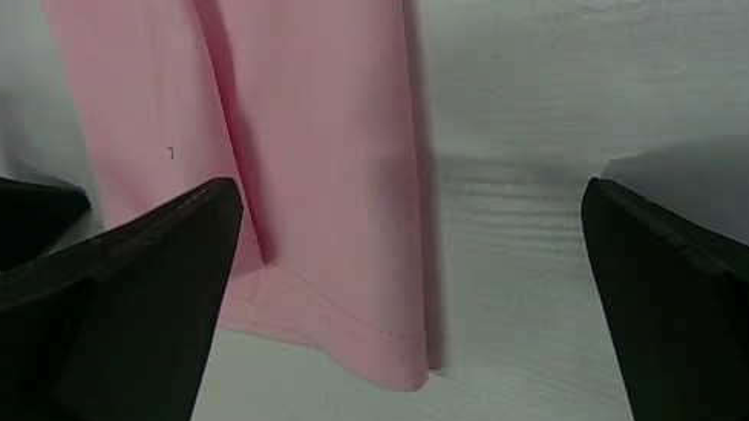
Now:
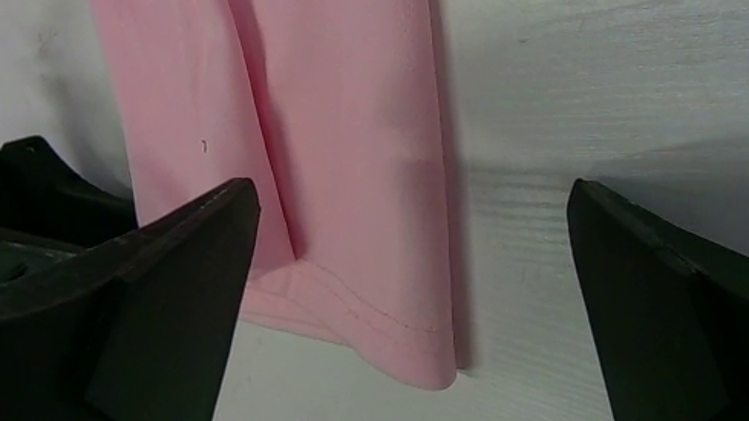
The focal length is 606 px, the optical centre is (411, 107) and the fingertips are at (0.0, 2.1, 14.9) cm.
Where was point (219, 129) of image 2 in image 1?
[186, 135]
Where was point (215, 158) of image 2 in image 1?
[182, 164]
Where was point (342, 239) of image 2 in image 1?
[313, 244]
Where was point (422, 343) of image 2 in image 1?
[395, 347]
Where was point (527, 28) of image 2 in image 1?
[501, 43]
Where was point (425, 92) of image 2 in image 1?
[399, 102]
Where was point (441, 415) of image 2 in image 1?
[414, 415]
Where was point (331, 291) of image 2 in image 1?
[302, 296]
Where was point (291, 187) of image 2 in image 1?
[260, 193]
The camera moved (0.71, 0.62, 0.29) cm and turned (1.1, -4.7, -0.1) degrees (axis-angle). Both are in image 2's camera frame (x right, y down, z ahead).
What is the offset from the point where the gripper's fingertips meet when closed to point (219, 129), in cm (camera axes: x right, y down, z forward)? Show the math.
Match in image 1: (186, 135)
Lens distortion: small
Corrected for the turn = (186, 135) rotated by (-1.1, 4.7, 0.1) degrees = (241, 145)
Shift in x = 241 − 219 = 22 px
Pixels from centre = 241 − 411 = -170 px
Depth = (focal length × move right − pixels from centre × move ahead) ÷ shift = (606 × 0.71 − (-170) × 0.29) ÷ 22 = (430.26 − (-49.3)) ÷ 22 = 479.56 ÷ 22 = 21.8 cm
Right of the camera = (x − centre x) × depth ÷ focal length = (219 − 411) × 21.8 ÷ 606 = -6.9 cm
Down from the camera = (y − centre y) × depth ÷ focal length = (129 − 107) × 21.8 ÷ 606 = 0.8 cm
Offset = (right, down, depth) − fingertips = (-6.9, 0.8, 21.8) − (0.0, 2.1, 14.9) = (-6.9, -1.3, 6.9) cm
Is that point where the fingertips would close? no
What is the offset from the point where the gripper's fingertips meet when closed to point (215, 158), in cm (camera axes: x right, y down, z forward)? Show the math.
Match in image 1: (182, 164)
Lens distortion: small
Corrected for the turn = (182, 164) rotated by (-1.1, 4.7, 0.1) degrees = (237, 174)
Shift in x = 237 − 215 = 22 px
Pixels from centre = 237 − 411 = -174 px
Depth = (focal length × move right − pixels from centre × move ahead) ÷ shift = (606 × 0.71 − (-174) × 0.29) ÷ 22 = (430.26 − (-50.46)) ÷ 22 = 480.72 ÷ 22 = 21.9 cm
Right of the camera = (x − centre x) × depth ÷ focal length = (215 − 411) × 21.9 ÷ 606 = -7.1 cm
Down from the camera = (y − centre y) × depth ÷ focal length = (158 − 107) × 21.9 ÷ 606 = 1.8 cm
Offset = (right, down, depth) − fingertips = (-7.1, 1.8, 21.9) − (0.0, 2.1, 14.9) = (-7.1, -0.3, 7.0) cm
Is that point where the fingertips would close? no
